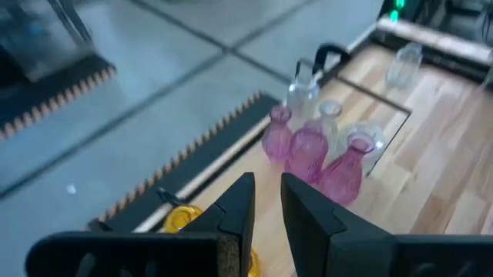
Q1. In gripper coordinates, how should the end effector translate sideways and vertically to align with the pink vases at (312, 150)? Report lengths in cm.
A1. You'd move 8.8 centimetres to the right and 8.9 centimetres down.

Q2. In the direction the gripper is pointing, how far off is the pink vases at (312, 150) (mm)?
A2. Something like 259 millimetres.

